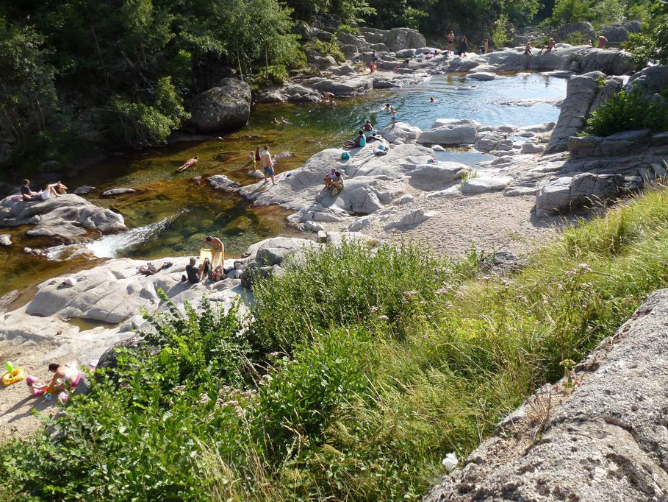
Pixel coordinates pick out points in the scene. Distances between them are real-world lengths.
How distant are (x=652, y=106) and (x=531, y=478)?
16.5 metres

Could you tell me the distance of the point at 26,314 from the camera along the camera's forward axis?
1320 centimetres

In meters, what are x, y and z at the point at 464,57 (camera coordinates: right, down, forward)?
(11.72, -17.45, 42.29)

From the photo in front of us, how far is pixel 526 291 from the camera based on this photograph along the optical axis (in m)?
5.63

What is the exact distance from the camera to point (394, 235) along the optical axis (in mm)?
14173

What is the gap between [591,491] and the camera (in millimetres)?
2089

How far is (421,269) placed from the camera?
7.68 m

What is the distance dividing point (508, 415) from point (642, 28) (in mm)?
21222

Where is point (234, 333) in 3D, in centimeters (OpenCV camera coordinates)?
(-140, 115, 657)

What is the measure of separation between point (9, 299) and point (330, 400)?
1397cm

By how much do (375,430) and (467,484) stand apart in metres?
1.39

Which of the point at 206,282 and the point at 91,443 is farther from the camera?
the point at 206,282

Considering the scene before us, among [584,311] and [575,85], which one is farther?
[575,85]

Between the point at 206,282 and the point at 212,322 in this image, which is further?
the point at 206,282

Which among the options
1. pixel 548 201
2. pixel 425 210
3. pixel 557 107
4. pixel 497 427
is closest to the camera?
pixel 497 427

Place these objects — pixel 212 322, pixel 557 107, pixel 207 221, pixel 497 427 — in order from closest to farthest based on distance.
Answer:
pixel 497 427
pixel 212 322
pixel 207 221
pixel 557 107

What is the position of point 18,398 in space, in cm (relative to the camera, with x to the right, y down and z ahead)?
(-699, 327, 1039)

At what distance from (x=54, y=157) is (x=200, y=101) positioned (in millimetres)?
8826

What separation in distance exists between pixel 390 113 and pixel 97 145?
16.9 metres

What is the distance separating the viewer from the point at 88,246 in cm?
1707

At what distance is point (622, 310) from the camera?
4197mm

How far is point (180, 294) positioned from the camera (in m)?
13.1

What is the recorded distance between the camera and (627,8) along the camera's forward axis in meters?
51.2
